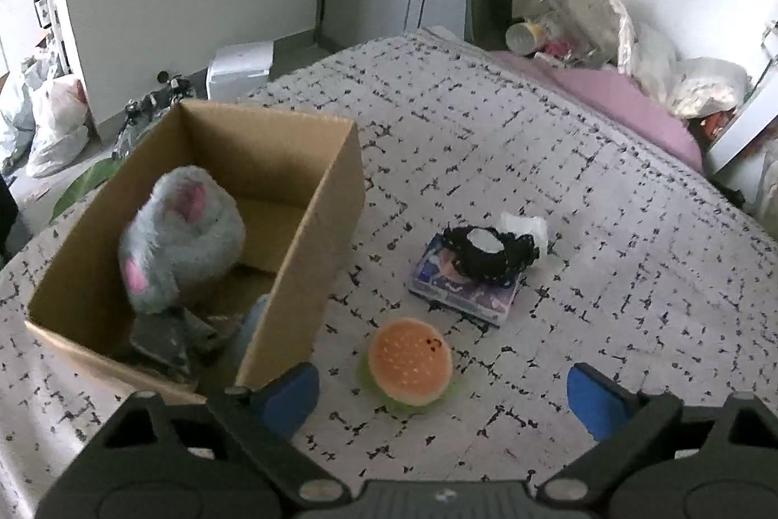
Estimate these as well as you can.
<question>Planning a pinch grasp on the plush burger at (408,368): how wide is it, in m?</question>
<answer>0.052 m</answer>
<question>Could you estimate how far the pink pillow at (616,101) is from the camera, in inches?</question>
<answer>21.1 in</answer>
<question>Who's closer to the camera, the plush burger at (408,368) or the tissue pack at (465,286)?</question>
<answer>the plush burger</answer>
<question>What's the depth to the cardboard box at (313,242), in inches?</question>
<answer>8.5 in</answer>
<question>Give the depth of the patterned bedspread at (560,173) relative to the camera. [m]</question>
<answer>0.400 m</answer>
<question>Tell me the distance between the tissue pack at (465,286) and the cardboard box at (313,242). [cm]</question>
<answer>11.0 cm</answer>
